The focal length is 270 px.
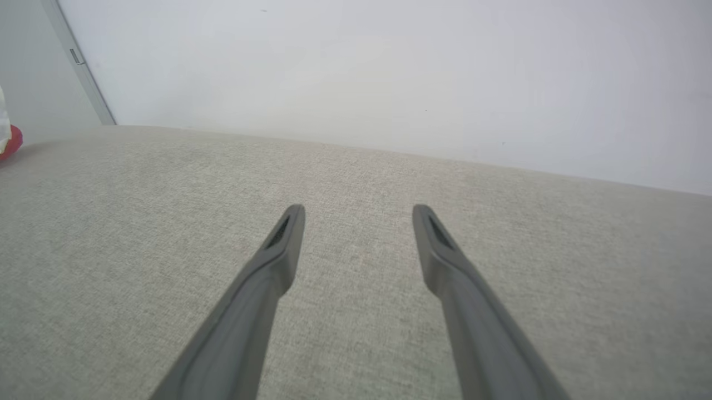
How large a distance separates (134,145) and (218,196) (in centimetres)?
23.3

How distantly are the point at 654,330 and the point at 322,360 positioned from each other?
16.9 centimetres

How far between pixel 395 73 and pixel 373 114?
0.252 feet

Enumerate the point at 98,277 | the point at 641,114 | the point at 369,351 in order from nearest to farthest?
the point at 369,351 < the point at 98,277 < the point at 641,114

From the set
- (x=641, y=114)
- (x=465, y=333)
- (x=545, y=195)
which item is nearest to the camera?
(x=465, y=333)

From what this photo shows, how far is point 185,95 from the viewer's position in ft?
1.981

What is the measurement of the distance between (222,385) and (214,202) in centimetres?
20.2

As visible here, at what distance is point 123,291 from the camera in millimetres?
156

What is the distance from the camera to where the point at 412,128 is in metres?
0.474

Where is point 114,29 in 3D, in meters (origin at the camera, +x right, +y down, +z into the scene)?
(-0.531, -0.372, 0.570)

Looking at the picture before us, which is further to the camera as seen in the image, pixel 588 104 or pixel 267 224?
pixel 588 104

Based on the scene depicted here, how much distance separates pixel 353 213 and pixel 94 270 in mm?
178

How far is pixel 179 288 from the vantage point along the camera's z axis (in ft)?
0.517

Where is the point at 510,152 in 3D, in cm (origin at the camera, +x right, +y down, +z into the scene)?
(25.5, -7.4, 44.1)

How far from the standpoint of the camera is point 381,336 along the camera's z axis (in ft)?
0.435

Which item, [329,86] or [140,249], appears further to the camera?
[329,86]

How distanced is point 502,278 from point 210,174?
0.268m

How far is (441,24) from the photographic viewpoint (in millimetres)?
382

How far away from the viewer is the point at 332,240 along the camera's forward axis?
189 millimetres

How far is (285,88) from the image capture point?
514 mm

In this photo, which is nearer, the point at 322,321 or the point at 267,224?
the point at 322,321

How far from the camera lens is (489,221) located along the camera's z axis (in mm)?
205

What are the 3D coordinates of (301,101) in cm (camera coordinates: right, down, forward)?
(-10.1, -18.3, 51.6)
